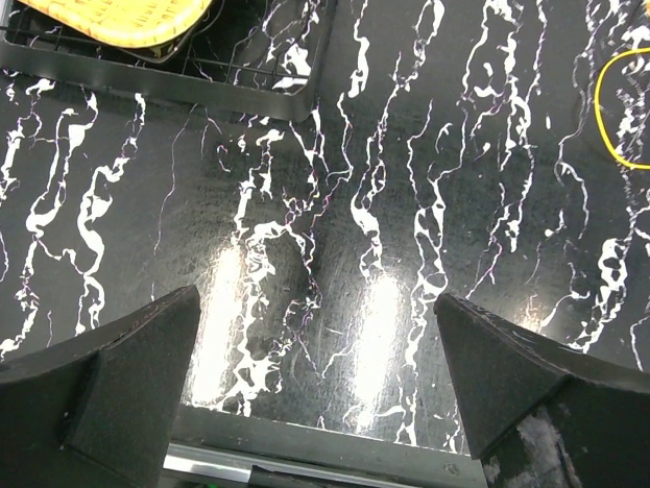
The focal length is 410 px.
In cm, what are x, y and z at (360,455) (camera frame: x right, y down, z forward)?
(3.0, 17.6, 33.4)

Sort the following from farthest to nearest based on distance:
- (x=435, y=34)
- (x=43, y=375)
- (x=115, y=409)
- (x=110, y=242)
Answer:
1. (x=435, y=34)
2. (x=110, y=242)
3. (x=115, y=409)
4. (x=43, y=375)

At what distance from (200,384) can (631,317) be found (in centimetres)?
36.7

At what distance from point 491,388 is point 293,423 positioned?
0.840ft

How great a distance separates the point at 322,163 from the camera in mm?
337

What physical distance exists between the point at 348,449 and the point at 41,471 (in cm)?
30.7

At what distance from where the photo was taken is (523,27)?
35.1 cm

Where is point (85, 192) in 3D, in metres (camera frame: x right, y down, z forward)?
(-0.194, -0.042, 0.326)

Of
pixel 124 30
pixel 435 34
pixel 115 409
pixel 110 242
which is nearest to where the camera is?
pixel 115 409

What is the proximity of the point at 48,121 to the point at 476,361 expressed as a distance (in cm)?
36.6

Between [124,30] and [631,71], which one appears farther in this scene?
[631,71]

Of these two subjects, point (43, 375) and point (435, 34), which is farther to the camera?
point (435, 34)

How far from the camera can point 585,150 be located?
349 millimetres

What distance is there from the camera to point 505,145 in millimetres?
346

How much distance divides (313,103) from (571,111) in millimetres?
224

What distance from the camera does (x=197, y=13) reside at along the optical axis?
0.285 m

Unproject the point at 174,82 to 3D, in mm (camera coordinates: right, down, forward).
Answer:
(-105, -113, 285)

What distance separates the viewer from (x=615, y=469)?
0.065 m

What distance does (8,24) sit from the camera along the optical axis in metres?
0.330

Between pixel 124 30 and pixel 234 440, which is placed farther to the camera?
pixel 234 440

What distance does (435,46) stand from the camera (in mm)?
347

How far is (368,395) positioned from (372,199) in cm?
16.1

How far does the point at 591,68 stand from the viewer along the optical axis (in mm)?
353
